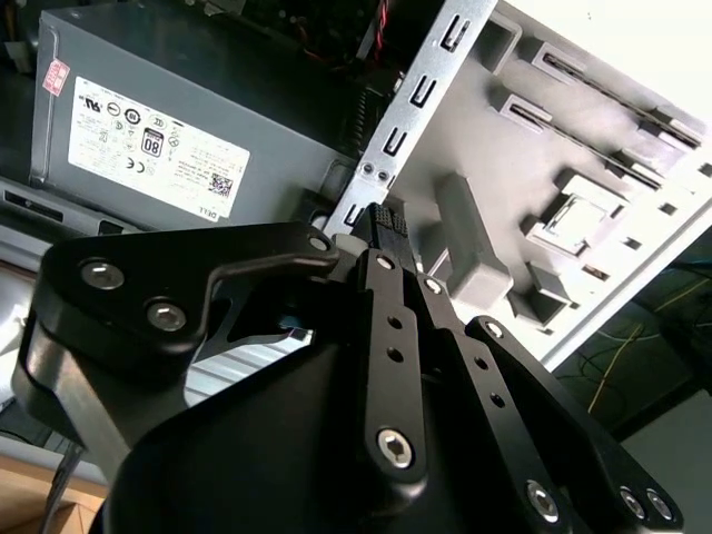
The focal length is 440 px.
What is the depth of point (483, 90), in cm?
32.4
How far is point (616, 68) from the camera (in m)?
0.312
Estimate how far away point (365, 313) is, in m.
0.095
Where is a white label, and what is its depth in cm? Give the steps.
Position in the image: (125, 141)
Edge pixels: (73, 119), (237, 186)
Size in the image = sqrt((237 - 73)**2 + (186 - 119)**2) = 177 px
Physical size ~ 7.7 cm
Depth = focal length * physical size / size in the image = 440 * 7.7 / 177 = 19.1 cm
